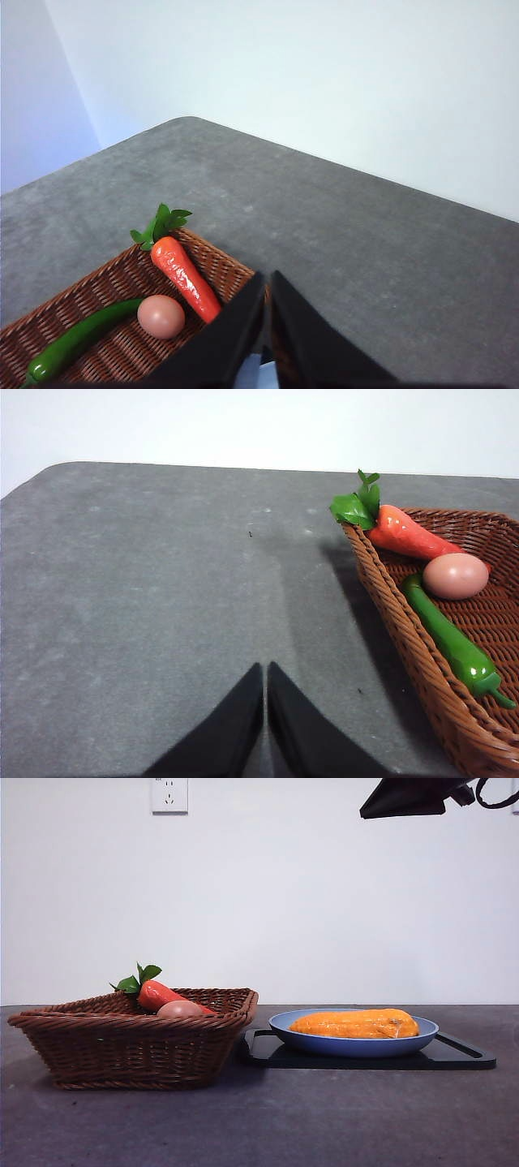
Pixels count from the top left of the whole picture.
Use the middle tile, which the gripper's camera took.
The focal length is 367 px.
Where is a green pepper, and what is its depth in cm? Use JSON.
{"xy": [448, 642], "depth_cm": 26.0}
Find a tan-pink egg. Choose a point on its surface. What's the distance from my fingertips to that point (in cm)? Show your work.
Where the fingertips would meet: pixel (268, 672), depth ≈ 12.3 cm
Tan-pink egg: pixel (456, 575), depth ≈ 33.3 cm
Ahead = object depth - fingertip depth = 33.3 - 12.3 = 21.0 cm
Right of the fingertips ≈ 17.1 cm
Down from the fingertips ≈ -3.8 cm
Total distance = √(ahead² + right² + down²) = √(21.0² + 17.1² + (-3.8)²) = 27.3 cm
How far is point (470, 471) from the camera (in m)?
0.765
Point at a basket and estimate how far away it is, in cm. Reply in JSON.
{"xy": [429, 665], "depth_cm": 21.0}
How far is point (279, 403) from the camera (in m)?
0.663
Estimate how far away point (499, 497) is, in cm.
66.0
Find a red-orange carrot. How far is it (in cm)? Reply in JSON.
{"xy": [414, 535], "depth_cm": 36.4}
